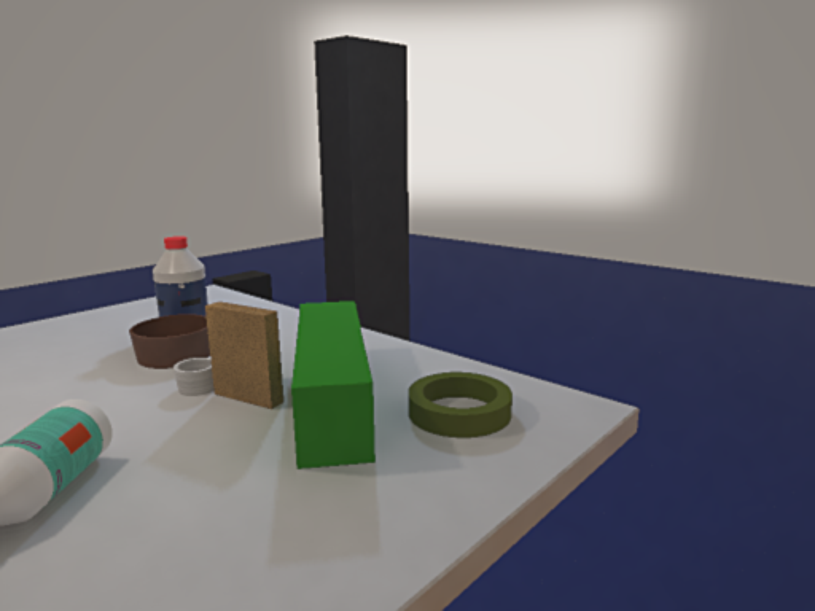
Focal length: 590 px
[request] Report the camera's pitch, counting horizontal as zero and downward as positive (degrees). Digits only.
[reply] 16
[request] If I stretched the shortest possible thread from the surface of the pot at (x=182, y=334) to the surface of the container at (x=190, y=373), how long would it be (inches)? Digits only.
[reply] 2
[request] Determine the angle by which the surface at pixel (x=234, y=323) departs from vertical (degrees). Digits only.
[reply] 0
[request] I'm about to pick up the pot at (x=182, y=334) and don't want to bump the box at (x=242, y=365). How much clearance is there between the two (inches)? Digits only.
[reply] 4
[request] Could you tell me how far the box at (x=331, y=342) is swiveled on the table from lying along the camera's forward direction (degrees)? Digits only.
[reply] 8
